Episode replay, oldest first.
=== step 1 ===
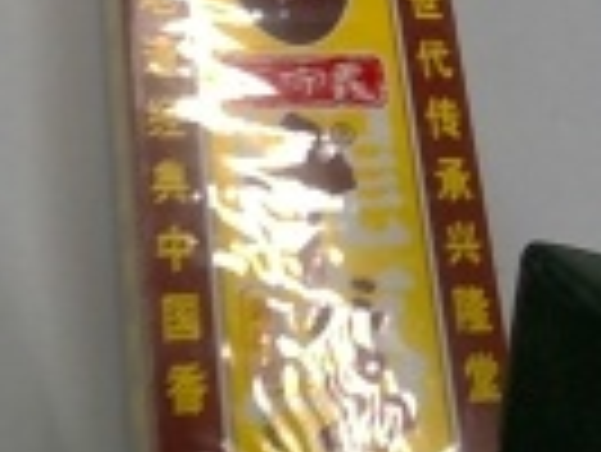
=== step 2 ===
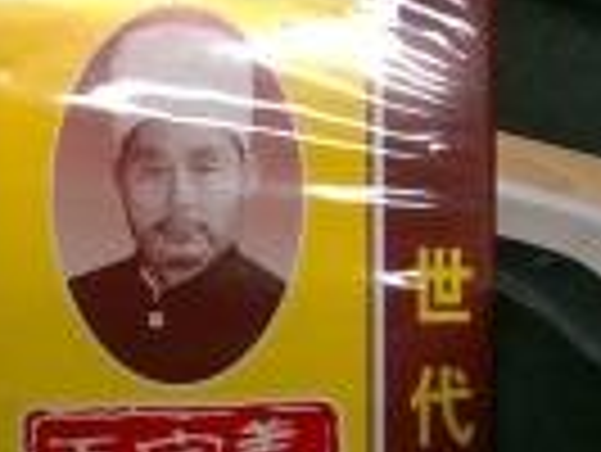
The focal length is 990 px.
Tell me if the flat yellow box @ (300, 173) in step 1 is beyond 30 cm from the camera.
nope
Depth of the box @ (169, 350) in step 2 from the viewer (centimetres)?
8.7 cm
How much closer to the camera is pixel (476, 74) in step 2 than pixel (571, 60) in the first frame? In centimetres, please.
12.9 cm
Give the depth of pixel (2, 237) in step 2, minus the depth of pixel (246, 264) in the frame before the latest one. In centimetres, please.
-8.0 cm
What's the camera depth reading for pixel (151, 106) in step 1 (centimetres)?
16.5 cm
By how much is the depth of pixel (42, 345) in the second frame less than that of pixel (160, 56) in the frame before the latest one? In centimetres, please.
8.4 cm
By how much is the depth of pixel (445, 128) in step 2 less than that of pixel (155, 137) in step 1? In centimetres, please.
7.1 cm
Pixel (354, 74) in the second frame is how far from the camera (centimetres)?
9.1 cm
